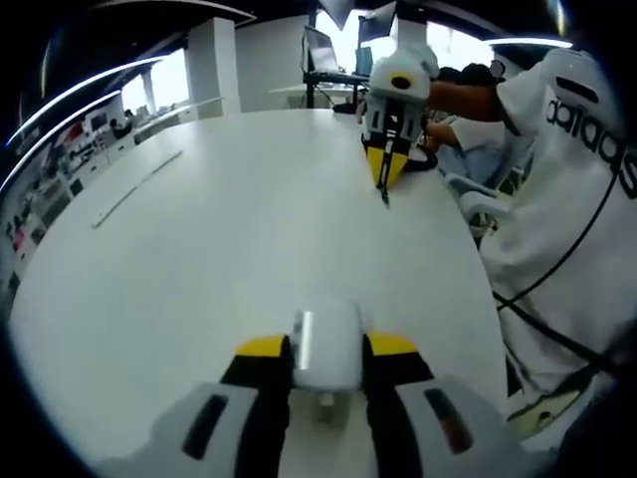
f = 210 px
point (461,177) depth value = 671 mm
camera-to-point (431,302) distance = 143 mm
more remote of point (392,153) and point (311,383) = Point (392,153)
distance from camera to point (482,290) = 144 mm
